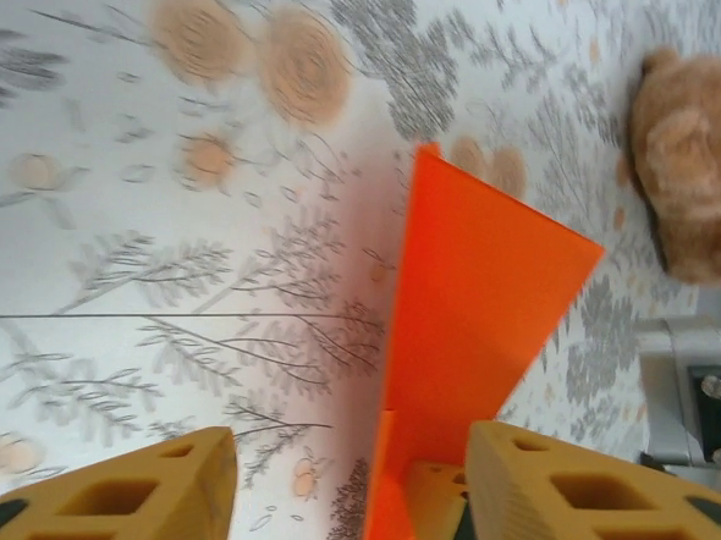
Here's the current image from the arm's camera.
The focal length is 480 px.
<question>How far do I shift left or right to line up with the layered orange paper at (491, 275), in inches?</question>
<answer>right 2.0in</answer>
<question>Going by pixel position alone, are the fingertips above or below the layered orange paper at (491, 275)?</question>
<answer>below</answer>
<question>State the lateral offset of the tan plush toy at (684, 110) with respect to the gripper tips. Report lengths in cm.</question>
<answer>right 22.9cm</answer>
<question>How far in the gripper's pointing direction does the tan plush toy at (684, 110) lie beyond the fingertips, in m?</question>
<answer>0.272m</answer>
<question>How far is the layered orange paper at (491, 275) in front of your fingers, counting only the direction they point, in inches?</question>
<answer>3.5in</answer>
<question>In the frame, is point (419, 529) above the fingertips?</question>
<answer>no</answer>
